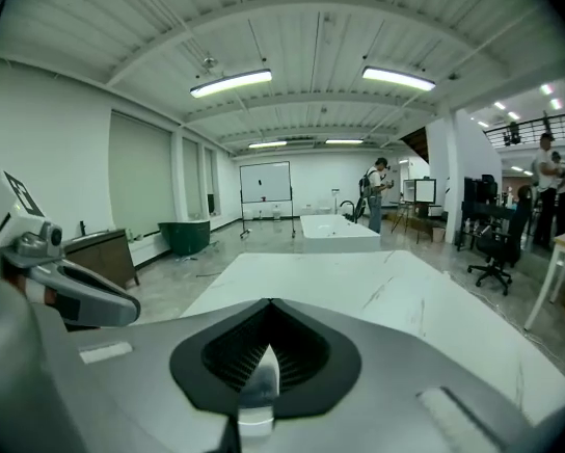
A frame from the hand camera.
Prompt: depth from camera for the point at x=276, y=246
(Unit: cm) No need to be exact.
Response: about 298 cm

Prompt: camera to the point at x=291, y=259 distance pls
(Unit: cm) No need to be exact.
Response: about 59 cm

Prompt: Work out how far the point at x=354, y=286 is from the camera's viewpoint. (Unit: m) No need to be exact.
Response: about 0.40 m

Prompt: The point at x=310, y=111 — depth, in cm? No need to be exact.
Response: about 318 cm

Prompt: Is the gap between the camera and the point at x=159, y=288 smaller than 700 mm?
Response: no

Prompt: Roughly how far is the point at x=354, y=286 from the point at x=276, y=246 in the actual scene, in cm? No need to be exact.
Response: about 260 cm

